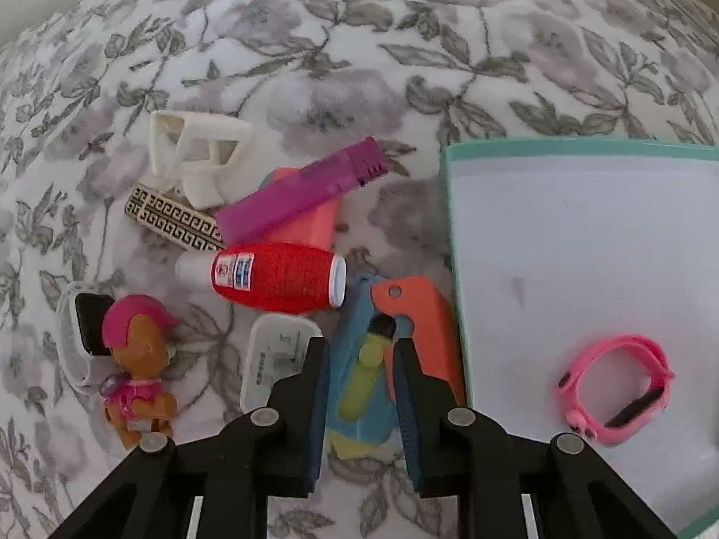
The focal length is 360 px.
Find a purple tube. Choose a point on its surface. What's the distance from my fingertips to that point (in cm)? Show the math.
Where the fingertips would meet: pixel (356, 351), depth ≈ 13.1 cm
Purple tube: pixel (353, 166), depth ≈ 15.4 cm
Ahead = object depth − fingertip depth = 15.4 − 13.1 = 2.3 cm
Right of the fingertips ≈ -0.1 cm
Down from the fingertips ≈ -7.4 cm
Total distance = √(ahead² + right² + down²) = √(2.3² + (-0.1)² + (-7.4)²) = 7.7 cm
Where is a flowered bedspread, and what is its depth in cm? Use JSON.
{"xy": [416, 36], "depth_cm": 20.7}
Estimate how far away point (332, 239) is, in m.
0.168
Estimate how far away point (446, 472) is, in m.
0.065
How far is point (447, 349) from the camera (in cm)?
14.1
